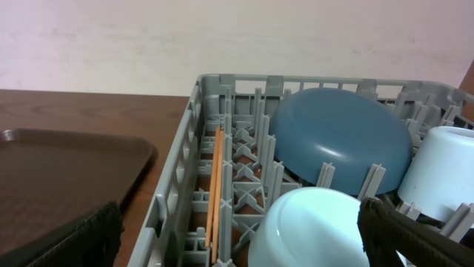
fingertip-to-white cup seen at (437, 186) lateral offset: 20.2cm right
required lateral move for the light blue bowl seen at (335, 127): right
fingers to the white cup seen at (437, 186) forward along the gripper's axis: 12.4cm
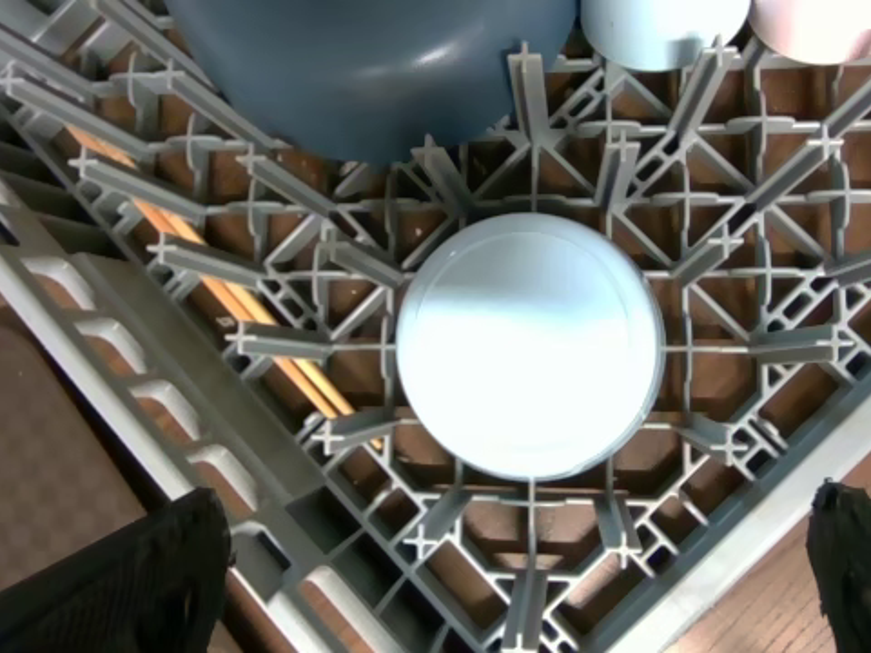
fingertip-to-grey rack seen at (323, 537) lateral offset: 8.5cm left
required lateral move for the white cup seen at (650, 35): right
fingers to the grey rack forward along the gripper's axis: 13.2cm
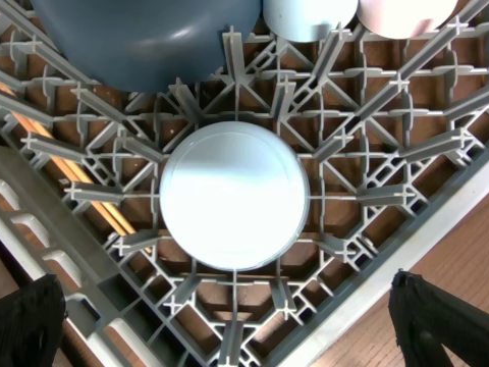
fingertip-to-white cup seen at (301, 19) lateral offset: 6.0cm right
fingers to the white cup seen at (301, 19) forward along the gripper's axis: 20.5cm
